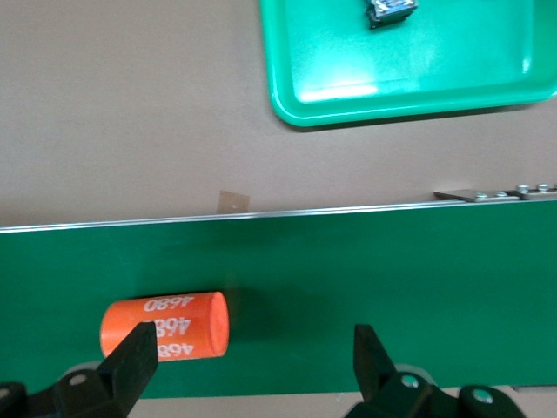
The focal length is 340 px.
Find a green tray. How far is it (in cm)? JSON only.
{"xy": [461, 54], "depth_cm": 29.5}
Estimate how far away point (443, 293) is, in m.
0.256
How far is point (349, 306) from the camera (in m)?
0.259
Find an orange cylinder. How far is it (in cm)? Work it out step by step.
Position in the image: (192, 326)
Opposite edges: (161, 296), (167, 361)
Size in the image = √((167 − 161)² + (361 − 296)²) = 65 px
Actual size ≈ 4.4 cm
Distance from the camera = focal length × actual size ÷ size in the image = 340 × 4.4 ÷ 65 = 23.0 cm
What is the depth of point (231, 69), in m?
0.303
